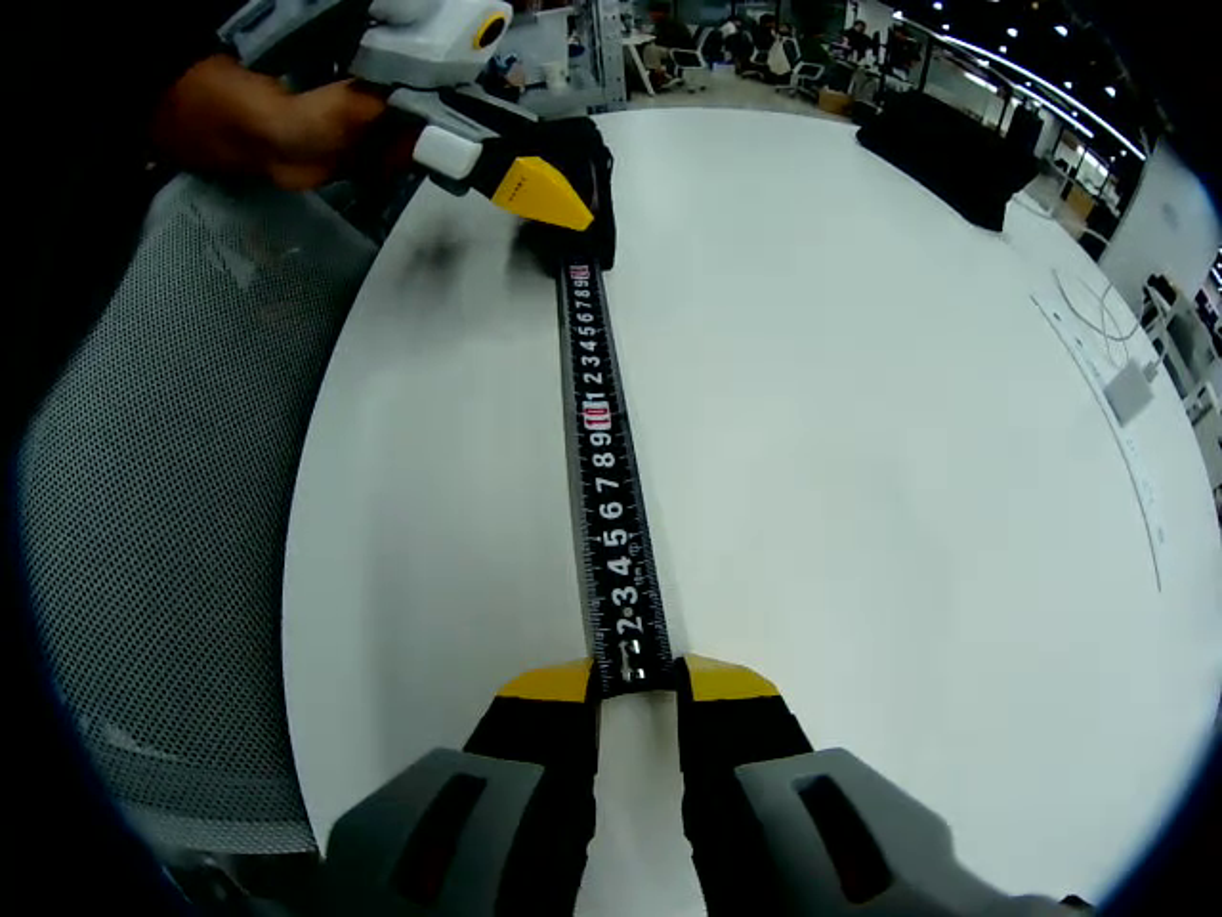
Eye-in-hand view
teleop here, will the black tape measure fit between the pads at 6 centimeters open?
Options: No | Yes
Yes
The black tape measure is how far from the camera?
Options: 18.8 centimeters | 12.1 centimeters
12.1 centimeters
